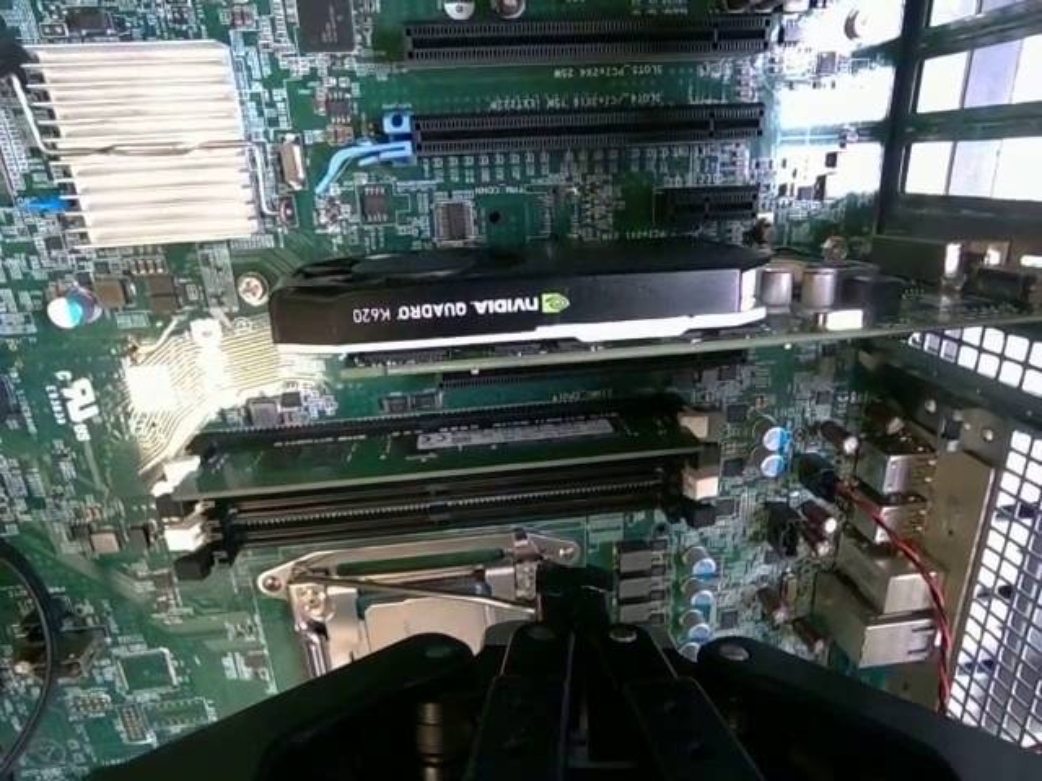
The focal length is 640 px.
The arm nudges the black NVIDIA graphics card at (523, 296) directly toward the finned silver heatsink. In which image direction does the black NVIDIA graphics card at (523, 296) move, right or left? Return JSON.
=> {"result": "left"}
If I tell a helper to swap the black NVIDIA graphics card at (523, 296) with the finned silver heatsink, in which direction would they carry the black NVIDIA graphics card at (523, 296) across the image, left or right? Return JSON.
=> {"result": "left"}
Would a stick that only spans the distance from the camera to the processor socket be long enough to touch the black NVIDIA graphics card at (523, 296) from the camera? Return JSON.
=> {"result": "yes"}
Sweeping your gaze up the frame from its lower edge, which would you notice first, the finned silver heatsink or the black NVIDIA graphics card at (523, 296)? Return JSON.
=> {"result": "the black NVIDIA graphics card"}
